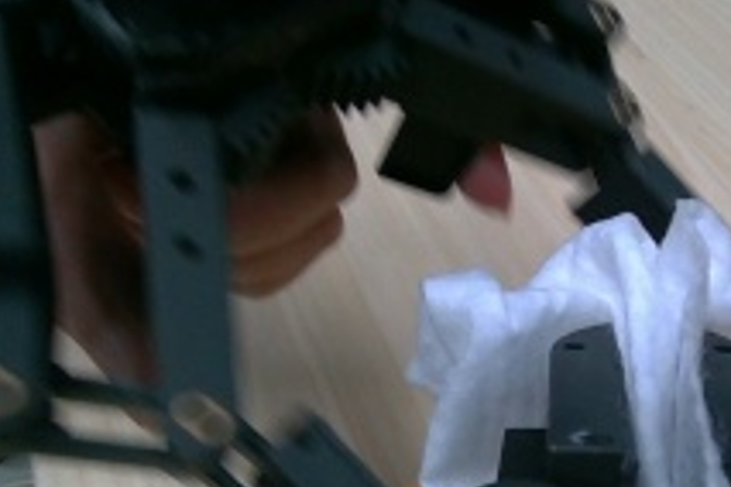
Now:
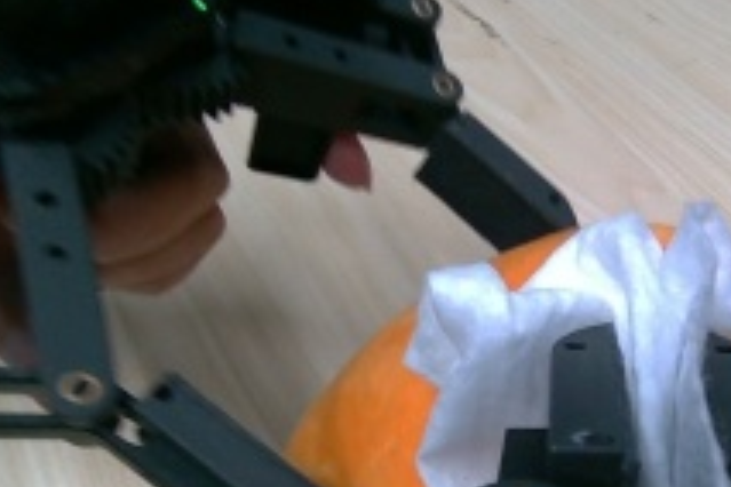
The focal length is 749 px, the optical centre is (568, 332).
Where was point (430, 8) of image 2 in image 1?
moved
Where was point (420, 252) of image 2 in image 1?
hidden
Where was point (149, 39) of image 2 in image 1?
moved
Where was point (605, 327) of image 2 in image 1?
moved
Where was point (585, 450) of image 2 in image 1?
on the gripper
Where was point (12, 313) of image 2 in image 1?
moved
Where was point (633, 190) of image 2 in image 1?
out of view
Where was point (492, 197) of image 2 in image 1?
moved
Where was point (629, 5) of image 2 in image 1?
out of view
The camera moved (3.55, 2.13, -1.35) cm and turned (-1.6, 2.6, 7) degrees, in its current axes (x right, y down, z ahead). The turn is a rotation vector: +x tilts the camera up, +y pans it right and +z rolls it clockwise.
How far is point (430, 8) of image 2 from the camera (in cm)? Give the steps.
Match in image 1: it moved, so can't triangulate
Estimated depth: about 18.1 cm
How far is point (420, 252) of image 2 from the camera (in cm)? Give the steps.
Match in image 1: hidden, so can't triangulate
Estimated depth: about 27.7 cm
